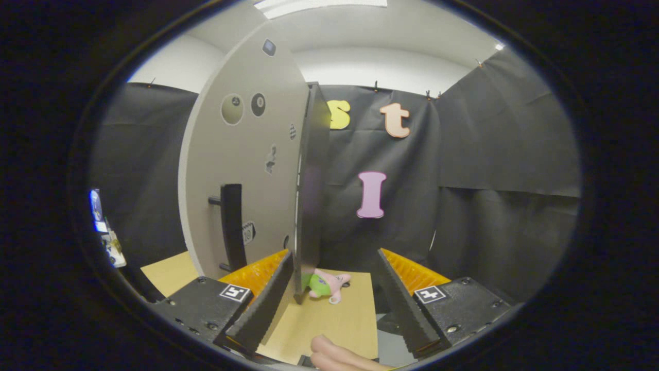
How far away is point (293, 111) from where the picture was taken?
0.409m

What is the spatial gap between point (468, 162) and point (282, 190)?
87.4 cm

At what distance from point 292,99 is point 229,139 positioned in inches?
9.89

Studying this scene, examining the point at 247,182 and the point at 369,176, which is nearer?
the point at 247,182

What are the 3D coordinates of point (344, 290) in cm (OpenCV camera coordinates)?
(5.3, 55.4, 69.8)

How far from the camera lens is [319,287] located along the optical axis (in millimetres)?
619

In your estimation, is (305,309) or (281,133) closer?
(281,133)

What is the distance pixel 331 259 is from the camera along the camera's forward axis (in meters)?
1.073

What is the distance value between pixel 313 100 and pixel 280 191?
0.342 meters

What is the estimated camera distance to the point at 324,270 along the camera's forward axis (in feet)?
2.962

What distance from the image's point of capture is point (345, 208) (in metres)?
1.024

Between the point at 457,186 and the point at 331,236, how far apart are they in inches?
33.03

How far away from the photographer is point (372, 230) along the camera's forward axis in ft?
3.365

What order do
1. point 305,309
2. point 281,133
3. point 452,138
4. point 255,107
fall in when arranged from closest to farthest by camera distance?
point 255,107 → point 281,133 → point 305,309 → point 452,138

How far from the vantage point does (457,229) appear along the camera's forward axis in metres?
0.733

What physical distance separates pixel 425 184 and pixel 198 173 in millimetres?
1083

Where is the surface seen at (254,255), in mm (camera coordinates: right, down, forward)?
(-177, 163, 323)

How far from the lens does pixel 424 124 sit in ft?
2.965

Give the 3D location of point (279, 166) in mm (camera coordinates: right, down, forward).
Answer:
(-136, -73, 400)

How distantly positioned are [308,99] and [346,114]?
1.776ft

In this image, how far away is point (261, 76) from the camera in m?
0.250

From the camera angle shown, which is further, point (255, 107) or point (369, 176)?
point (369, 176)

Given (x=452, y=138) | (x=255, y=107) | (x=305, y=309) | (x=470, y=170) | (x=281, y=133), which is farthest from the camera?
(x=452, y=138)
